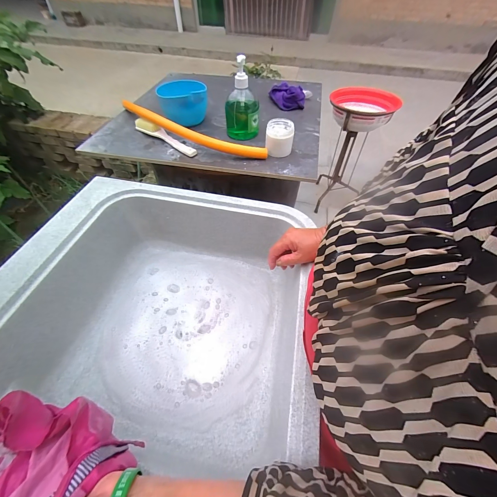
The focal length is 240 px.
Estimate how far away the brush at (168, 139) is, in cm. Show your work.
Edge pixels: (134, 121), (197, 154)
Actual size across the view ≈ 18.2 cm
Apparent size = sqrt((197 - 134)^2 + (154 - 121)^2) = 71 px
Depth = focal length * actual size / apparent size = 240 * 18.2 / 71 = 61.5 cm
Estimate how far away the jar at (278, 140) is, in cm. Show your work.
Edge pixels: (279, 118), (279, 158)
Actual size across the view ≈ 9.5 cm
Apparent size = 158 - 118 = 40 px
Depth = focal length * actual size / apparent size = 240 * 9.5 / 40 = 57.0 cm
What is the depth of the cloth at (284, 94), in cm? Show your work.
Edge pixels: (269, 95), (305, 95)
Actual size across the view ≈ 11.6 cm
Apparent size = 305 - 269 = 36 px
Depth = focal length * actual size / apparent size = 240 * 11.6 / 36 = 77.3 cm
